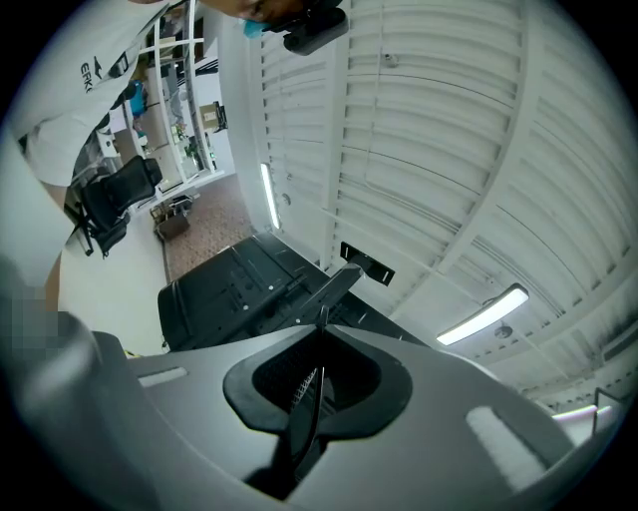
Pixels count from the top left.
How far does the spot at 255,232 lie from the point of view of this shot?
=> 357.4 centimeters
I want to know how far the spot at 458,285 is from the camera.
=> 115.1 centimeters
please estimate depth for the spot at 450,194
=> 99.3 centimeters
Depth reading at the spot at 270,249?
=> 76.0 centimeters
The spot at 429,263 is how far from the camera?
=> 148.4 centimeters
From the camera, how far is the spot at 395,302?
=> 220.9 centimeters
